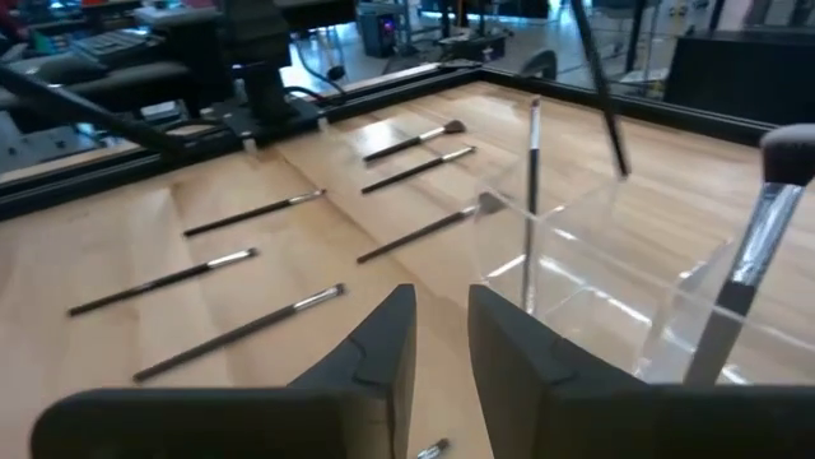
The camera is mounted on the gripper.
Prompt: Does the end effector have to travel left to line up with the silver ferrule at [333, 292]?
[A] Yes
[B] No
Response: [A]

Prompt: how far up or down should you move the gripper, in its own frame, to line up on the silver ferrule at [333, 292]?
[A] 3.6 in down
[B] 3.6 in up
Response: [A]

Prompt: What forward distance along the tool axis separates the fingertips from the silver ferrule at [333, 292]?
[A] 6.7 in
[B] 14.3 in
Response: [A]

